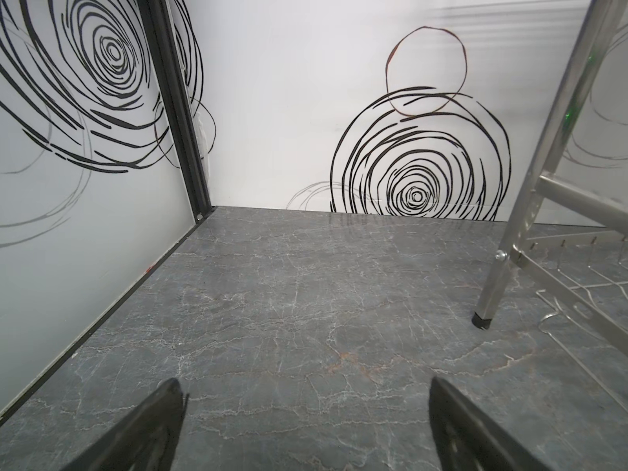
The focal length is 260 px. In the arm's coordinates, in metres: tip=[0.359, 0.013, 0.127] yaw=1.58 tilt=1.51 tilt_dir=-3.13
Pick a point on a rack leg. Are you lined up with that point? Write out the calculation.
Rack leg: pixel (504, 252)
Where the gripper would land if lowered vertically: below the picture
Gap right in the picture ~ 0.177 m
Gap up in the picture ~ 0.140 m
Picture right, in the arm's axes = (cos(yaw), sin(yaw)) = (cos(1.58), sin(1.58)) = (-0.009, 1.000)
Picture up, in the arm's axes = (-sin(yaw), cos(yaw)) = (-1.000, -0.009)
Move = gap right * picture right + gap up * picture up = 0.177 * (-0.009, 1.000) + 0.140 * (-1.000, -0.009) = (-0.142, 0.176) m
Goal = tip + move = (0.359, 0.013) + (-0.142, 0.176) = (0.217, 0.189) m
Distance to move = sqrt((-0.142)**2 + 0.176**2) = 0.226 m
Lined up (within 0.02 m)? 0.226 >= 0.02, so no
